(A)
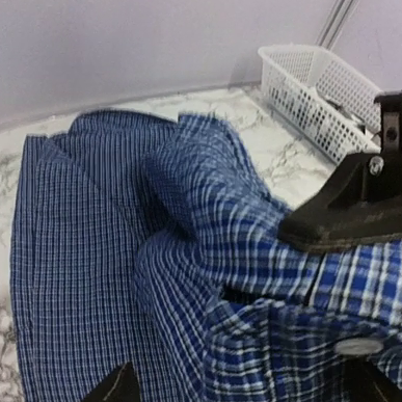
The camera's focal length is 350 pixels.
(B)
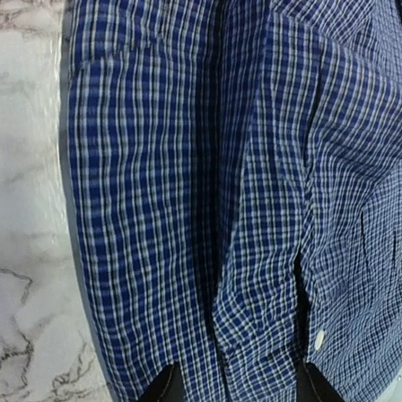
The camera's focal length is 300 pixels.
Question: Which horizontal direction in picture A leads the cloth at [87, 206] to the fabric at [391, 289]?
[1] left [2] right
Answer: 2

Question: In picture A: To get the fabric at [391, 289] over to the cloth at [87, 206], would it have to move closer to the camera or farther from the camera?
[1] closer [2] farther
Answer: 2

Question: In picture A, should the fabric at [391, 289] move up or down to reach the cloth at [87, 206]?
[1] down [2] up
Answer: 2

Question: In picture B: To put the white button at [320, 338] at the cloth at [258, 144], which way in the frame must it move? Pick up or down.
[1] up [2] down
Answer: 1

